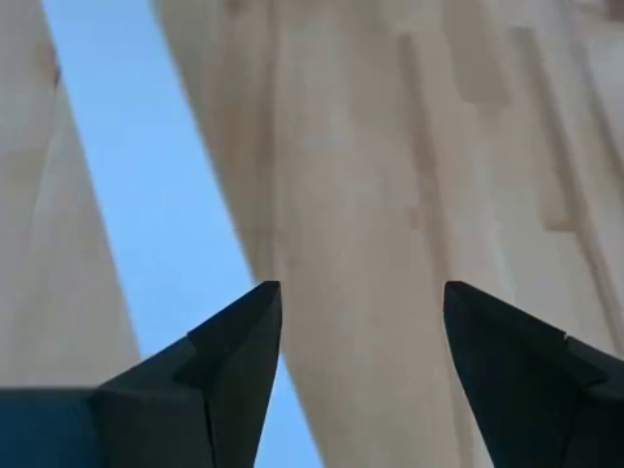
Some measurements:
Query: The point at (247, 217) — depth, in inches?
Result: It's 9.7 inches away.
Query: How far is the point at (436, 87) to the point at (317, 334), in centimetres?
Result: My estimate is 20.0 centimetres.
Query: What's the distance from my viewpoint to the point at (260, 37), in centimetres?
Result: Somewhere near 29.3 centimetres.
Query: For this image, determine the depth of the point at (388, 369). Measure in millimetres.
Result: About 231 millimetres.
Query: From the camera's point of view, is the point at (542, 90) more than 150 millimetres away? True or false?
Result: True
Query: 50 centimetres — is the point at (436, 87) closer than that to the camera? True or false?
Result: True
